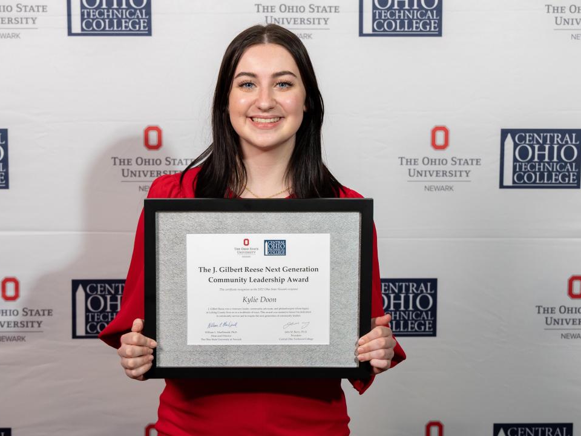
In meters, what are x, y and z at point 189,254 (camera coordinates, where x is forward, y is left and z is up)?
(1.20, 0.21, -0.08)

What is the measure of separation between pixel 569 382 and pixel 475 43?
4.43 ft

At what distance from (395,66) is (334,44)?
0.24 m

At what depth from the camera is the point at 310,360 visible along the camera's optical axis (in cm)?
123

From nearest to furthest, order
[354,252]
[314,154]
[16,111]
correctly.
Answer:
[354,252] → [314,154] → [16,111]

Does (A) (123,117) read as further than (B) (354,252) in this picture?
Yes

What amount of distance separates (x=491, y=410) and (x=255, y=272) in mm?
1556

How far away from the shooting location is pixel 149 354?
3.88ft

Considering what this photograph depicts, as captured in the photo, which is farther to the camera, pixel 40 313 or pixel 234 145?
pixel 40 313

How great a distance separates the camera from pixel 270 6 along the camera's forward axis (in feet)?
7.14

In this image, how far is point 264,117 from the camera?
1.34 m

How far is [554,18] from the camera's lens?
2.28 meters

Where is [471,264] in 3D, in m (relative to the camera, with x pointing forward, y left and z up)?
(2.29, -0.68, -0.18)

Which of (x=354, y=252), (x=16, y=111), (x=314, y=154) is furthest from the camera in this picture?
(x=16, y=111)

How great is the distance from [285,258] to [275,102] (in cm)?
36

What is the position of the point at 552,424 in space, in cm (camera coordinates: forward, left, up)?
(239, -102, -81)

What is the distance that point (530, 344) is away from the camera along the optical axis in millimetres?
2338

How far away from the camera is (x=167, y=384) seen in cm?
133

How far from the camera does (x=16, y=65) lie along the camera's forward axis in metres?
2.11

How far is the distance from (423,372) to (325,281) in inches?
50.1

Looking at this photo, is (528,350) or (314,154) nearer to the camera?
(314,154)

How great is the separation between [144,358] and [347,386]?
1.27m

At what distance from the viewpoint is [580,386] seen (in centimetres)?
237
